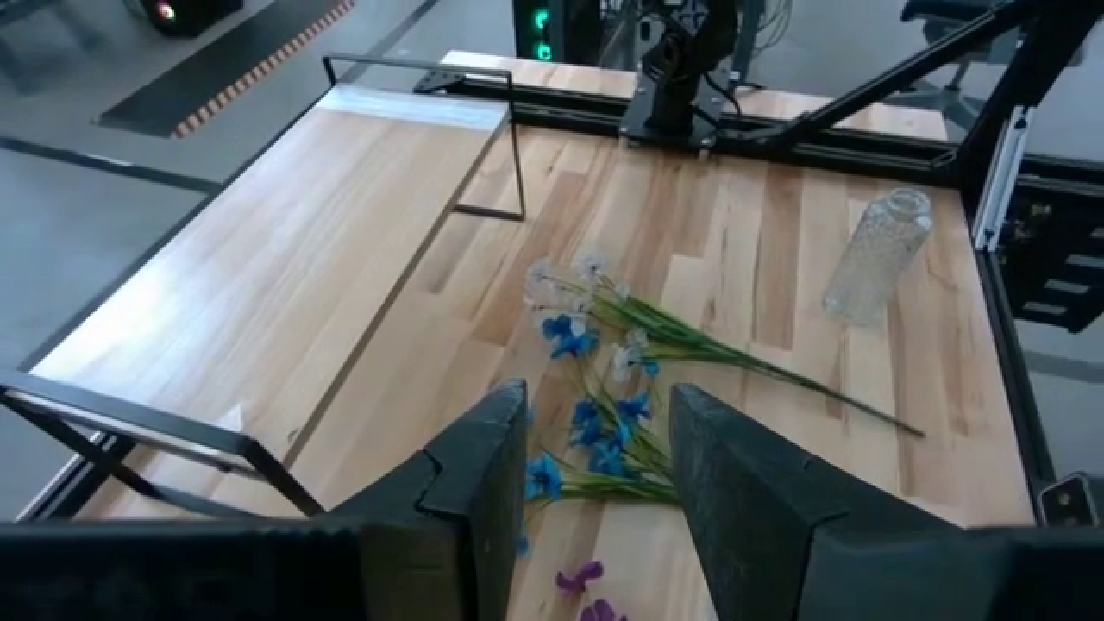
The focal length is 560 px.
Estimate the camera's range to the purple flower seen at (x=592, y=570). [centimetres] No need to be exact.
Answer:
Close to 39 cm.
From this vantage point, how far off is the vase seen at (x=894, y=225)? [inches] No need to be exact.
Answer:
Close to 18 in.
